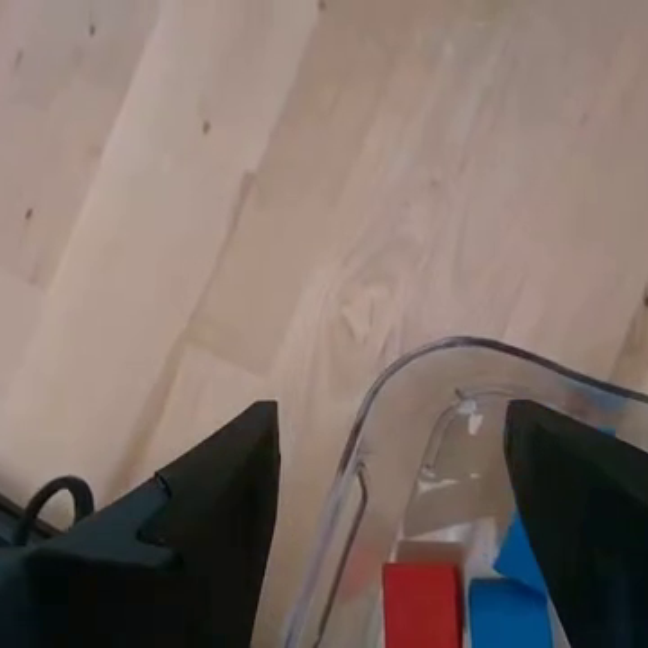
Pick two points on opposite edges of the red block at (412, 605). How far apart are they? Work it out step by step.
True size ≈ 3.0 cm
Endpoints: (384, 605), (461, 605)
Apparent size = 461 - 384 = 77 px
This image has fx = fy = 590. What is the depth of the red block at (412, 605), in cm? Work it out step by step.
Distance from the camera = focal length * true size / apparent size = 590 * 3.0 / 77 = 23.0 cm
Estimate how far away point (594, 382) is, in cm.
24.3
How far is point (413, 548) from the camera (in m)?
0.256
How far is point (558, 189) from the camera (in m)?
0.255
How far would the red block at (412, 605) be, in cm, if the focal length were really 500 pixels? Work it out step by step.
Distance from the camera = focal length * true size / apparent size = 500 * 3.0 / 77 = 19.5 cm
